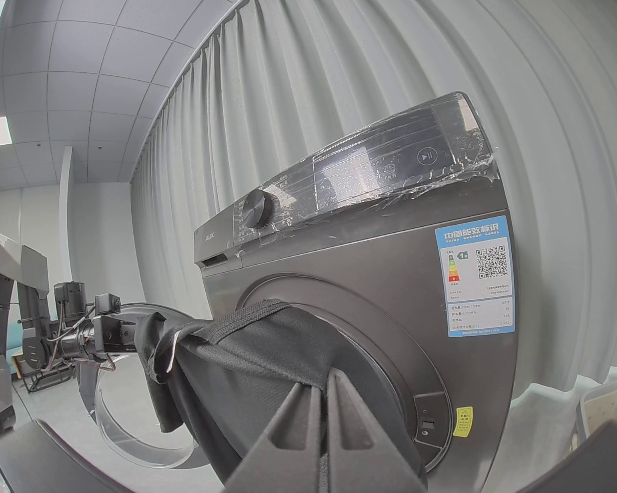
distance from camera to the spot at (364, 238): 22.0 centimeters
deeper object, the spot at (227, 90) vs the spot at (464, 177): The spot at (227, 90)
the spot at (145, 183) range from camera: 266.9 centimeters
distance camera to the spot at (302, 133): 97.1 centimeters
